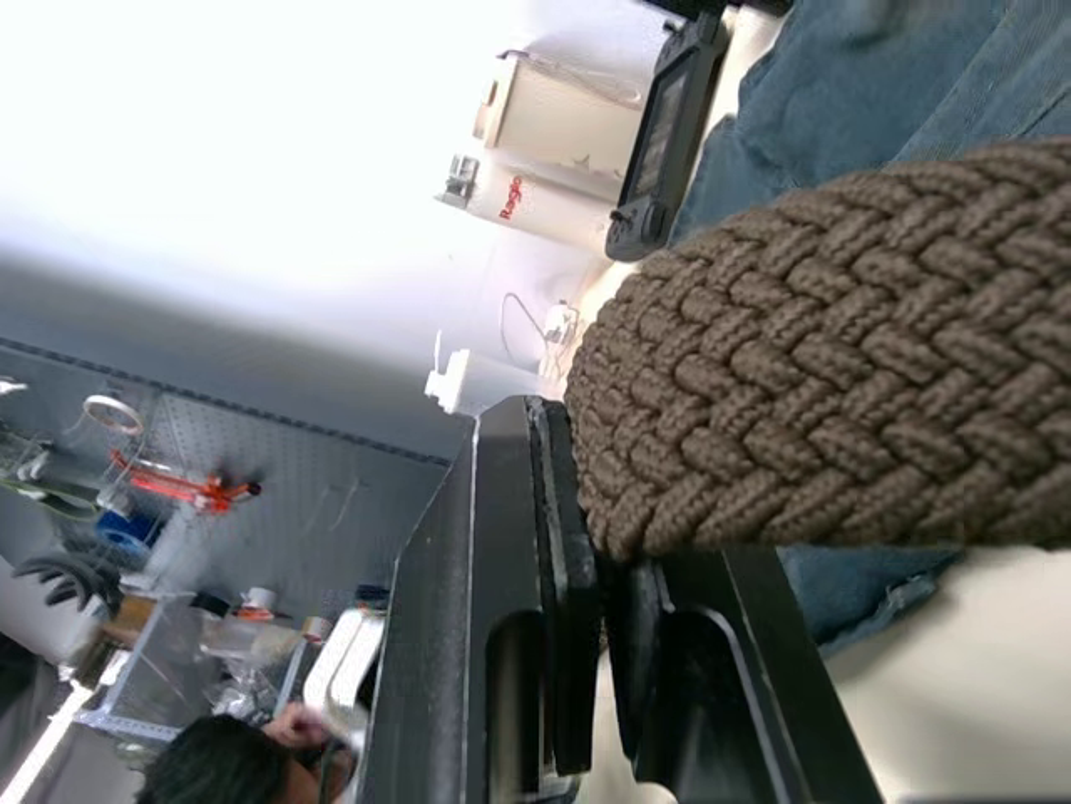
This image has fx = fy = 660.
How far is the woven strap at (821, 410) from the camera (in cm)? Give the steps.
Real size ≈ 3.2 cm
Opposite edges: (816, 188), (825, 543)
Size in the image = √((825 - 816)² + (543 - 188)²) = 355 px
Distance from the camera = focal length × real size / size in the image = 660 × 3.2 / 355 = 5.9 cm
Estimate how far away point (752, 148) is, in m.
0.39
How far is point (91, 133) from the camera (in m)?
0.85
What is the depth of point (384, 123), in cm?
77.6
